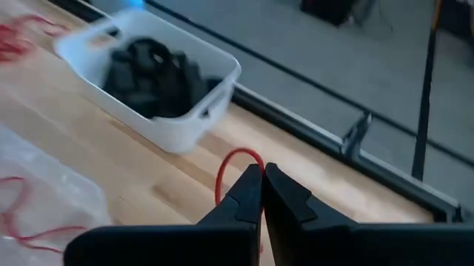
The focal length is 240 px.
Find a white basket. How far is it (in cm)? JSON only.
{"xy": [175, 133], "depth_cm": 27.3}
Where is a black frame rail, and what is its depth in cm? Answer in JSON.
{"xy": [446, 209], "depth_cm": 31.5}
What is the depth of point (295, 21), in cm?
242.3
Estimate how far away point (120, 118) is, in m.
0.319
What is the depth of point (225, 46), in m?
1.995
